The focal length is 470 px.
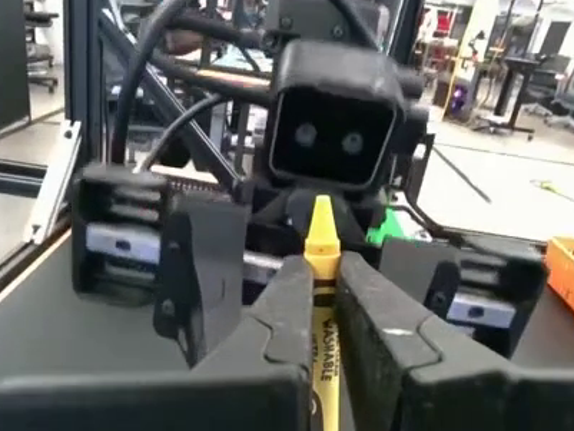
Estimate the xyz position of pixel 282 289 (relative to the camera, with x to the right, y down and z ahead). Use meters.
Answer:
(-0.001, 0.014, 0.090)

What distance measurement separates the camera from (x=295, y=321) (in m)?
0.076

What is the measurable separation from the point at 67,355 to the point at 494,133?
501.4cm

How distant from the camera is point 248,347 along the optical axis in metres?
0.068

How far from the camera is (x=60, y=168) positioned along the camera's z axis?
0.513 m

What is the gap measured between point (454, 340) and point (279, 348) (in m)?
0.026

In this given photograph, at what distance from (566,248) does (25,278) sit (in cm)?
60.3

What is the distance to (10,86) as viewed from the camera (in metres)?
2.884

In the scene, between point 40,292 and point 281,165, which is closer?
point 281,165

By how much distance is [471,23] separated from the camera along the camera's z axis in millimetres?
4509

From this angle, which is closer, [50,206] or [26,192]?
[50,206]

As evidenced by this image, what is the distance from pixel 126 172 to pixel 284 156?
0.202 ft

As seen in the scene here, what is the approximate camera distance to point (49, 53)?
139.19 inches

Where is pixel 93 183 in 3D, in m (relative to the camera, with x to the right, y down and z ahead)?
(-0.073, -0.012, 0.174)

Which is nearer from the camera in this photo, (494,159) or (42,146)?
(42,146)

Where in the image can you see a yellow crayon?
(321, 282)

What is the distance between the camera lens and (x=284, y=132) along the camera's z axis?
177 millimetres

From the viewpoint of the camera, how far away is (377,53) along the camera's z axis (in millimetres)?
178
